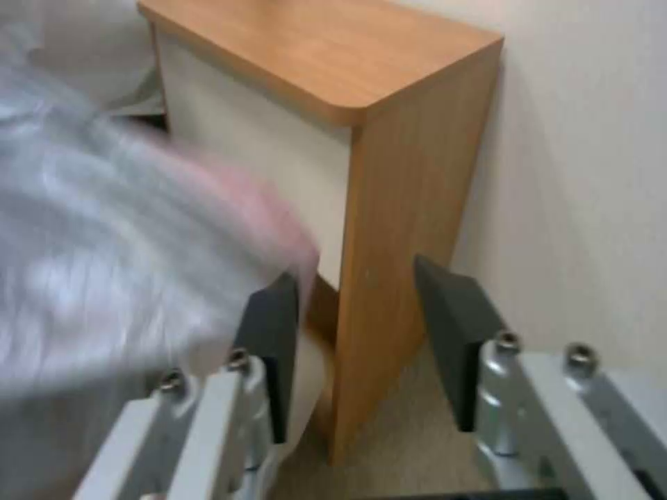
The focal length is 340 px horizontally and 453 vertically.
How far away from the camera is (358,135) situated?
29.8cm

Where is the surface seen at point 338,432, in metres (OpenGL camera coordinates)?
(0.008, -0.218, -0.535)

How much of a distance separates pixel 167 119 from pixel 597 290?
0.711 meters

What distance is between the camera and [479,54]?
436mm

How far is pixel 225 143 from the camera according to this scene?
0.450 m

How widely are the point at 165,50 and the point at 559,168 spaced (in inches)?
22.96

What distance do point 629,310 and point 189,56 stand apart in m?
0.682

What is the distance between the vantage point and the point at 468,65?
1.376ft

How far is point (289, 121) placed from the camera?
0.348m

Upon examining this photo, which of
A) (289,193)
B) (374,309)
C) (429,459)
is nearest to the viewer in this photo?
(289,193)

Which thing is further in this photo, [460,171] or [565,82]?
[460,171]

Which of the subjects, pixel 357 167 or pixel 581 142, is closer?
pixel 357 167

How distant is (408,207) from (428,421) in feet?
1.125

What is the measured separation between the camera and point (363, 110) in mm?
280

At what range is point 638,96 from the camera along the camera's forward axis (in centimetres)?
41.2

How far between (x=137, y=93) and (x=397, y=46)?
427 mm

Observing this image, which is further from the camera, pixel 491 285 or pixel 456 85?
pixel 491 285

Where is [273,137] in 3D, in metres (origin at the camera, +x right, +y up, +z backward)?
(-0.067, 0.095, -0.377)

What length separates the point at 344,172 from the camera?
0.326 metres

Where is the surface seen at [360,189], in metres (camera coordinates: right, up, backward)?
(0.026, 0.044, -0.326)

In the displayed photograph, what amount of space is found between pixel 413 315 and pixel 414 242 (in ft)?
0.553

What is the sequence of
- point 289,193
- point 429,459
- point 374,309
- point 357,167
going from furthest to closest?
1. point 429,459
2. point 374,309
3. point 289,193
4. point 357,167

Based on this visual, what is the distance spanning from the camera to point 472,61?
0.424 m
